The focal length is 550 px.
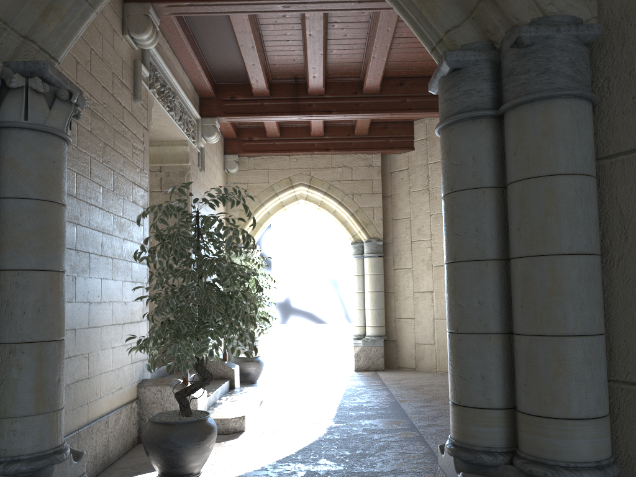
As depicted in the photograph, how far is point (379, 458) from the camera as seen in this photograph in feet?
10.7

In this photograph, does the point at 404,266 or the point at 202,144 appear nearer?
the point at 202,144

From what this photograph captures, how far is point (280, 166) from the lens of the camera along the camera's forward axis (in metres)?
7.53

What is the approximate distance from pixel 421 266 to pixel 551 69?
5707mm

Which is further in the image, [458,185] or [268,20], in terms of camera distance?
[268,20]

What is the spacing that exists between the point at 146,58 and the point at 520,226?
10.8 feet

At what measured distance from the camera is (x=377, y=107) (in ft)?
19.4

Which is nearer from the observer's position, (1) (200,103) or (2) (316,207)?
(1) (200,103)

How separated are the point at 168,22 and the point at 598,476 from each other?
4236mm

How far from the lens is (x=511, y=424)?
171 cm

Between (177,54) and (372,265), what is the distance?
3700 mm

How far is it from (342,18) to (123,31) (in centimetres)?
191

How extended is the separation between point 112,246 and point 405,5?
7.53 feet

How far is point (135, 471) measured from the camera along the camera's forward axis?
311cm

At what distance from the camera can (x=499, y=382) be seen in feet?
5.62

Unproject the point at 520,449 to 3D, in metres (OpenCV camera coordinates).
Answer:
(0.61, 0.56, 1.66)

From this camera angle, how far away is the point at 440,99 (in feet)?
6.23

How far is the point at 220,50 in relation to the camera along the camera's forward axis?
5182 millimetres

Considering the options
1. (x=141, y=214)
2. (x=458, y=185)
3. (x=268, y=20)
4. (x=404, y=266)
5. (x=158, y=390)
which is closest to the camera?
(x=458, y=185)

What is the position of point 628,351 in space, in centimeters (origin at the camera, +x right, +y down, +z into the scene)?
(92, 26, 162)

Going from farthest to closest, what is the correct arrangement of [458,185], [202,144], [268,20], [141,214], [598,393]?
[202,144], [268,20], [141,214], [458,185], [598,393]

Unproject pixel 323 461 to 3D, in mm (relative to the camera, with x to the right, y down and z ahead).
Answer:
(35, 1157, 3231)

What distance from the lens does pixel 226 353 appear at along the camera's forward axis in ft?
17.9
